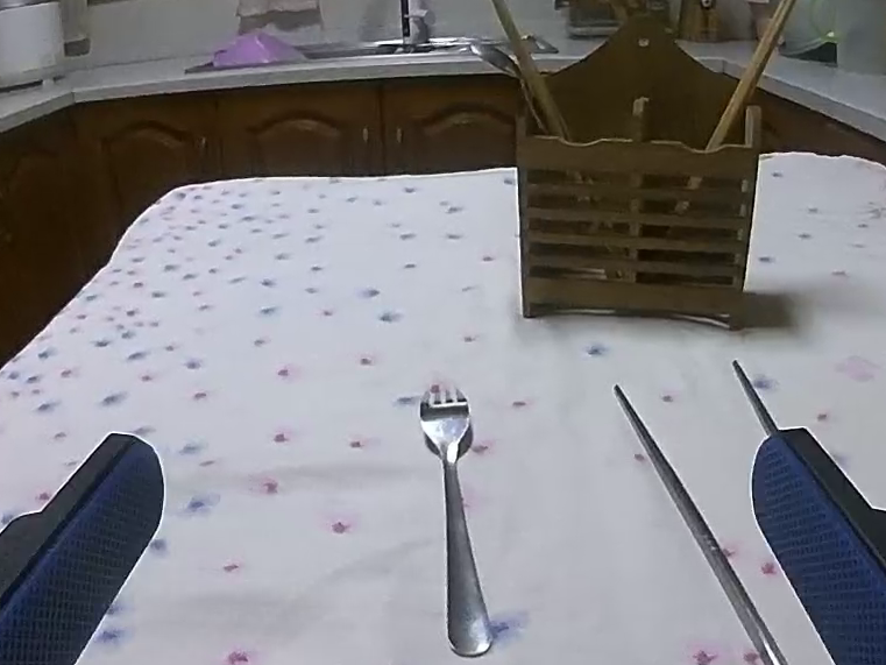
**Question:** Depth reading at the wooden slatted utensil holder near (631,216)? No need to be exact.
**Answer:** 42 cm

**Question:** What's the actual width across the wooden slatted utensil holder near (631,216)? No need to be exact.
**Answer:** 14 cm

